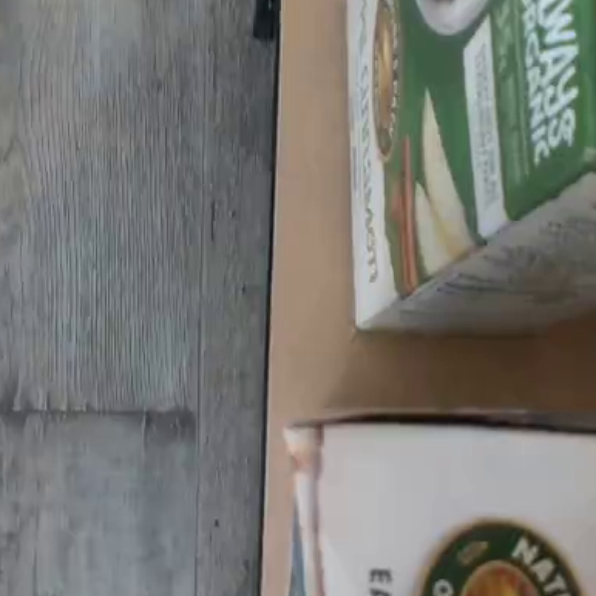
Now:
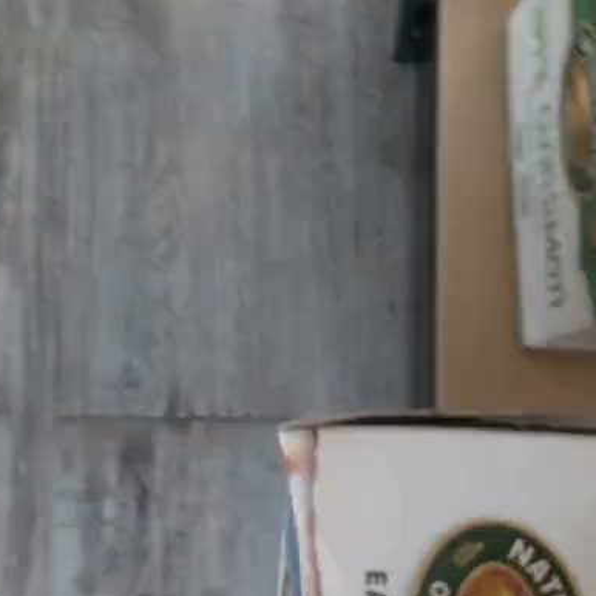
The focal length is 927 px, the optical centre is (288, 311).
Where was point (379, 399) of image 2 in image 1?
[231, 392]
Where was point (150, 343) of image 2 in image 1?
out of view
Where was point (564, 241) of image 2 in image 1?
[375, 210]
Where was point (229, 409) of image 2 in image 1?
[70, 403]
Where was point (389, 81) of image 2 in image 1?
[250, 56]
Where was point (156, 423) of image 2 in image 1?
out of view
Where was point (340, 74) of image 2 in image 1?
[198, 51]
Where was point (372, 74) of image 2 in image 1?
[232, 52]
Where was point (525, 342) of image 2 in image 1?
[357, 324]
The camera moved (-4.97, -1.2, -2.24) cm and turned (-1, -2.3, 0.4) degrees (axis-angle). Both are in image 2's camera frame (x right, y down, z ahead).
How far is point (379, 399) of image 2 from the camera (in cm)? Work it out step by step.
Same point in image 1: (231, 392)
Lens distortion: small
With the camera's turn undone = (231, 392) rotated by (1, 2.3, -0.4) degrees = (269, 376)
Shift in x = 269 - 379 = -110 px
Pixels from centre = 269 - 288 = -19 px
Depth = (focal length * move right - pixels from centre * move ahead) / shift = (927 * (-4.97) - (-19) * (-2.24)) / (-110) = (-4607.19 - 42.56) / (-110) = -4649.75 / (-110) = 42.3 cm
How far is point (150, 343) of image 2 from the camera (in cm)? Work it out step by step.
Same point in image 1: out of view, so can't triangulate
Depth ≈ 42.6 cm
